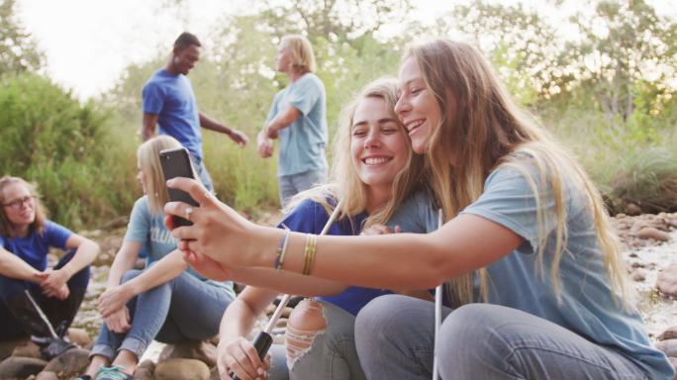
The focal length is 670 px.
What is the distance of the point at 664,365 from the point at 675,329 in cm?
153

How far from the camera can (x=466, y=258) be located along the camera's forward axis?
1413 mm

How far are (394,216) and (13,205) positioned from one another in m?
2.31

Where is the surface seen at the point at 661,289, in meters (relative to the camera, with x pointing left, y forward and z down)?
(-1.84, 3.84, 0.57)

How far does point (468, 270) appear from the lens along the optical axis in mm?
1442

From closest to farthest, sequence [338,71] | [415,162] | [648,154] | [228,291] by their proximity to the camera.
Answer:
[415,162] → [228,291] → [648,154] → [338,71]

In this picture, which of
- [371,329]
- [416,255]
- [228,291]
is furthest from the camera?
[228,291]

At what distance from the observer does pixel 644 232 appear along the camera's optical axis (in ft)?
18.0

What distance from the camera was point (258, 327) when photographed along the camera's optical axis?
3965mm

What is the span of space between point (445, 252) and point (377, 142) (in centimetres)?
84

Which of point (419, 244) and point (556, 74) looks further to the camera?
point (556, 74)

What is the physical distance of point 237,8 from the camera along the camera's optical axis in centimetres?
1448

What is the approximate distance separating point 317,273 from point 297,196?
102 centimetres

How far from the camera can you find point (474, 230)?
1.43 meters

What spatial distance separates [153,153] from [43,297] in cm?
109

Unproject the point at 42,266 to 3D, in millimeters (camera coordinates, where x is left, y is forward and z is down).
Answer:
(1605, 3645, 415)

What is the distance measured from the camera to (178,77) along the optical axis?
4.96 m

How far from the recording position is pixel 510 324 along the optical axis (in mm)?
1551

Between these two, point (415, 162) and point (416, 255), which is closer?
point (416, 255)

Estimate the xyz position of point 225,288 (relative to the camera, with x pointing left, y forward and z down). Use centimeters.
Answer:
(53, 315, 46)

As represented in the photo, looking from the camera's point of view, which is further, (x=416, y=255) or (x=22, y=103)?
(x=22, y=103)

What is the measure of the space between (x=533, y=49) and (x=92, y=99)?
10.9 meters

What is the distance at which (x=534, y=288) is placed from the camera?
5.59 ft
